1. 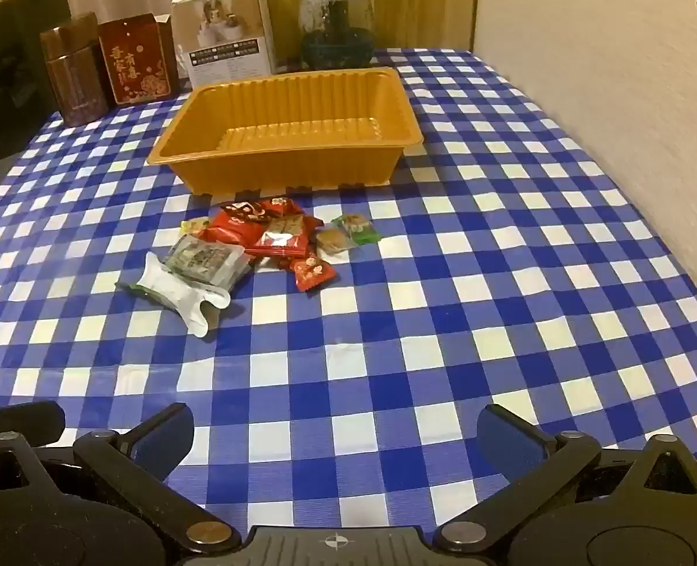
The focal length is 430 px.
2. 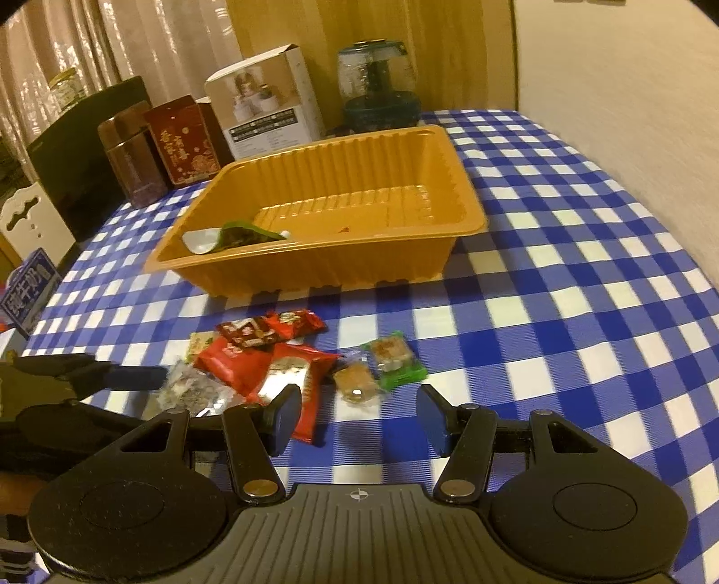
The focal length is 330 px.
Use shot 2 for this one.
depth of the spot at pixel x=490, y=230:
11.3 inches
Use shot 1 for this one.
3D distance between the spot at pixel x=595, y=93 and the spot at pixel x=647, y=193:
5.9 inches
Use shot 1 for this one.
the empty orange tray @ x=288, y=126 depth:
21.5 inches
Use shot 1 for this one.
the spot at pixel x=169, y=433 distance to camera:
4.1 inches
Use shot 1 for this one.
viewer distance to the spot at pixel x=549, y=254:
14.5 inches
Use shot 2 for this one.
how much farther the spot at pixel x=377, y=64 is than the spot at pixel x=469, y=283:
5.4 inches
